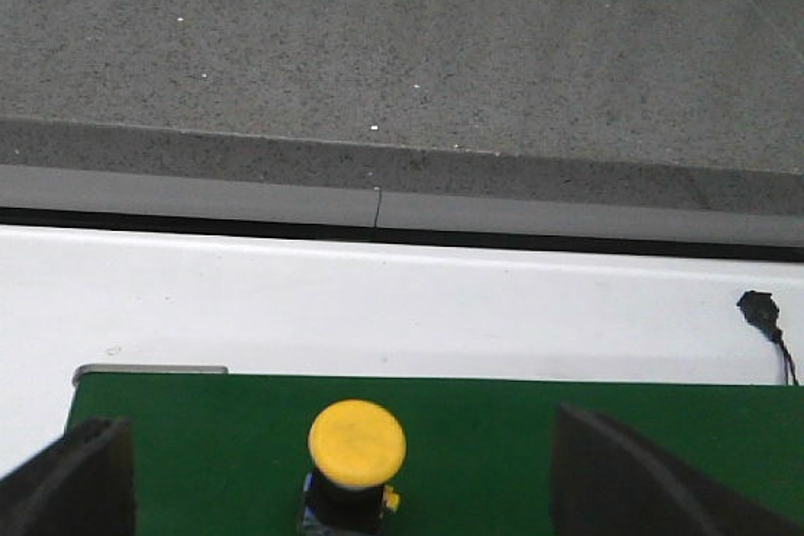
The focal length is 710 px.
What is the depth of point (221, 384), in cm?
37.6
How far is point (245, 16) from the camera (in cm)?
59.4
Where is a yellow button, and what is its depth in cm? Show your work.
Location: (357, 445)
Edge pixels: (309, 443), (404, 443)
Size in the image = 404 - 309 = 95 px
Physical size ≈ 3.5 cm
Distance = focal length * physical size / size in the image = 710 * 3.5 / 95 = 26.2 cm
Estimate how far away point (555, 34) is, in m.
0.623
